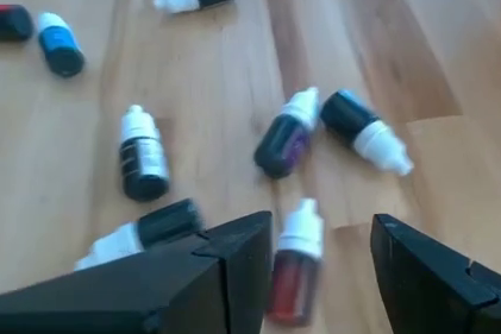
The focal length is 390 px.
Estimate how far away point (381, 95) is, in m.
0.201
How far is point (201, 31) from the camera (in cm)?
23.3
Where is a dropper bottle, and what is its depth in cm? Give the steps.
Position in the image: (300, 240)
Edges: (286, 325), (309, 198)
Apparent span = sqrt((309 - 286)^2 + (325 - 198)^2) = 129 px
Actual span ≈ 5.0 cm
Distance = focal length * actual span / apparent span = 390 * 5.0 / 129 = 15.1 cm
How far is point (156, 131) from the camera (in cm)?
18.0
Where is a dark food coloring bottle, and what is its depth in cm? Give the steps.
Position in the image: (285, 143)
Edges: (274, 121), (309, 142)
Apparent span = sqrt((309 - 274)^2 + (142 - 121)^2) = 41 px
Actual span ≈ 1.8 cm
Distance = focal length * actual span / apparent span = 390 * 1.8 / 41 = 17.1 cm
